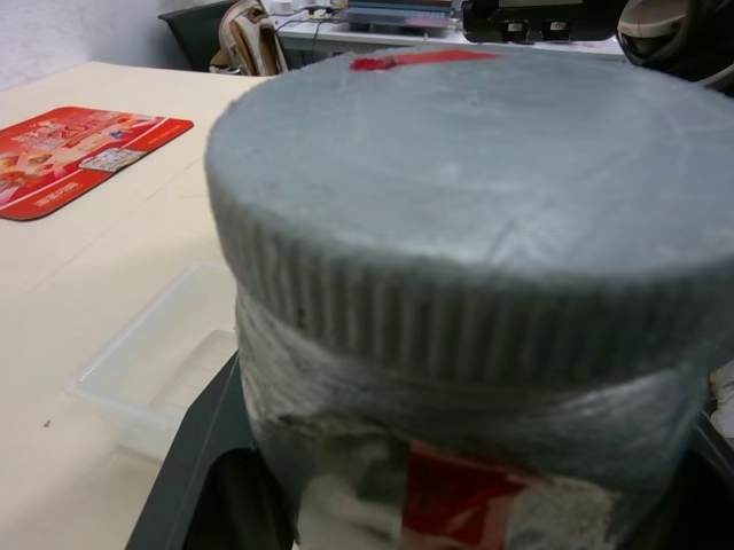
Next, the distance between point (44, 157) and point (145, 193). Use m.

0.16

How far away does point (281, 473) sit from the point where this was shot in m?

0.06

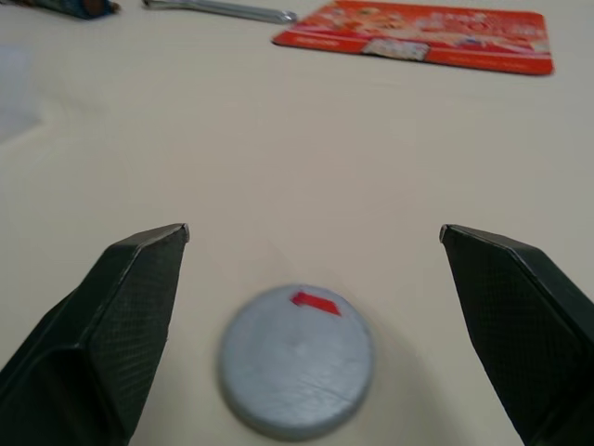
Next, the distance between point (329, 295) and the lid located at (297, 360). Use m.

0.03

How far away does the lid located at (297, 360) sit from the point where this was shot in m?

0.12

